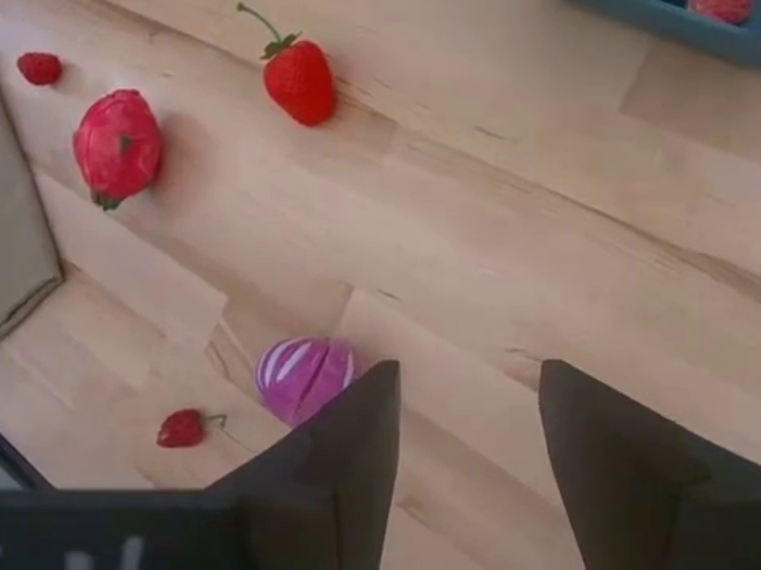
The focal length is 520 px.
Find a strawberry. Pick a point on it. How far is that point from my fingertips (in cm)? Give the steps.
Where the fingertips would meet: at (479, 376), depth: about 10.9 cm
Strawberry: at (302, 83), depth: about 27.8 cm
Ahead = object depth - fingertip depth = 27.8 - 10.9 = 16.9 cm
Right of the fingertips: about -7.9 cm
Down from the fingertips: about -13.0 cm
Distance = sqrt(ahead^2 + right^2 + down^2) = sqrt(16.9^2 + (-7.9)^2 + (-13.0)^2) = 22.7 cm
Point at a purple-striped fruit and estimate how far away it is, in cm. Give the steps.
Pixel: (303, 377)
Edge pixels: (263, 405), (340, 340)
Apparent span = sqrt((340 - 263)^2 + (405 - 340)^2) = 101 px
Physical span: about 5.0 cm
Depth = focal length * physical span / apparent span = 520 * 5.0 / 101 = 25.7 cm
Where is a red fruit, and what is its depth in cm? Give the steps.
Pixel: (114, 143)
Edge pixels: (98, 100), (137, 192)
Apparent span = sqrt((137 - 98)^2 + (192 - 100)^2) = 100 px
Physical span: about 5.9 cm
Depth = focal length * physical span / apparent span = 520 * 5.9 / 100 = 30.7 cm
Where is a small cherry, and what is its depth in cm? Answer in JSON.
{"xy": [184, 426], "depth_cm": 31.2}
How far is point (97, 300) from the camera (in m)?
0.365
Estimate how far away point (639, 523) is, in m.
0.067
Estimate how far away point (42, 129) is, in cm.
39.7
